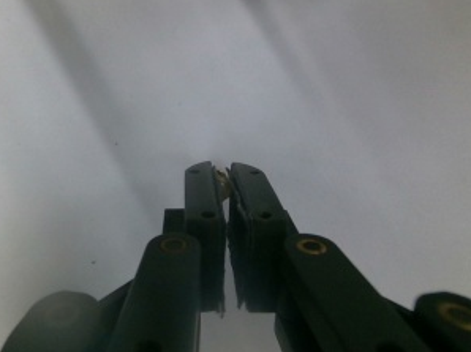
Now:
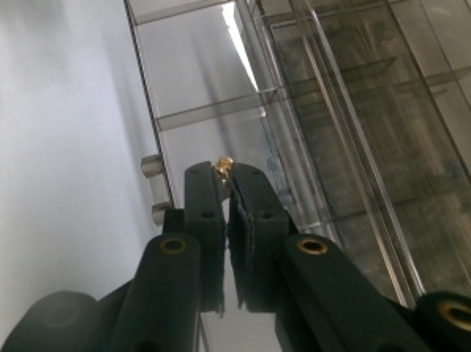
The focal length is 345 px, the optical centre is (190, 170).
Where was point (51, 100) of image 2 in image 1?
out of view
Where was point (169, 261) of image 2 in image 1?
on the gripper
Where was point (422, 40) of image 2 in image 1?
out of view
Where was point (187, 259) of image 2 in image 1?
on the gripper
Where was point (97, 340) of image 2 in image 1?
on the gripper
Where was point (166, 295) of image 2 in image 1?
on the gripper
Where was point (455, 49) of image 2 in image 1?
out of view
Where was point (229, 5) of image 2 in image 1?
out of view
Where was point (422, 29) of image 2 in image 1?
out of view
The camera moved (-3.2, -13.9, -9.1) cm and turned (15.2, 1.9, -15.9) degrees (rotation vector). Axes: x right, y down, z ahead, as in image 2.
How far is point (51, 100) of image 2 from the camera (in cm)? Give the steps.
In image 1: out of view, so can't triangulate
Depth ~ 27.3 cm
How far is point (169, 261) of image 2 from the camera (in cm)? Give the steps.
In image 1: it moves with the camera, so can't triangulate
Depth ~ 6.7 cm
